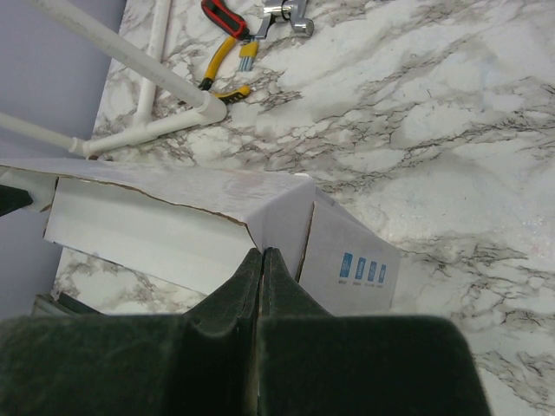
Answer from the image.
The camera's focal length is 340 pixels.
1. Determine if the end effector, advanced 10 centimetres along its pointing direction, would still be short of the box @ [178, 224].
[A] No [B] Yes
[A]
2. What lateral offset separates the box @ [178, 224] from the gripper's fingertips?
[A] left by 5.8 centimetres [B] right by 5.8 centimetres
[A]
